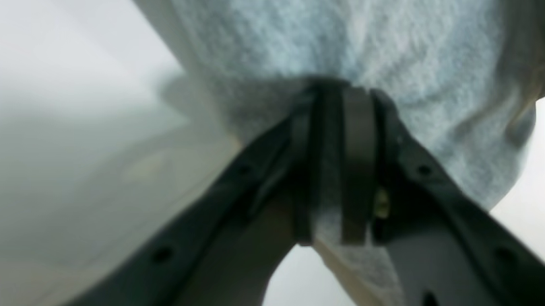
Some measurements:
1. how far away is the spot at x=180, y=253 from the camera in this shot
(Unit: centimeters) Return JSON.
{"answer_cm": 6.4}
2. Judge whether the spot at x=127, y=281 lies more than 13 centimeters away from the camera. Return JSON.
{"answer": false}
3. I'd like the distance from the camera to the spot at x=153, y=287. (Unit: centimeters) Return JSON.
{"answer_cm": 5.9}
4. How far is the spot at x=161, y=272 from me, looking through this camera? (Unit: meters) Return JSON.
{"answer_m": 0.061}
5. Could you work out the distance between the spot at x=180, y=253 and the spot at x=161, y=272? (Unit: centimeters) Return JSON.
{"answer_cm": 0.4}
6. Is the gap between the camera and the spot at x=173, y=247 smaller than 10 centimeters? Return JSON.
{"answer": true}
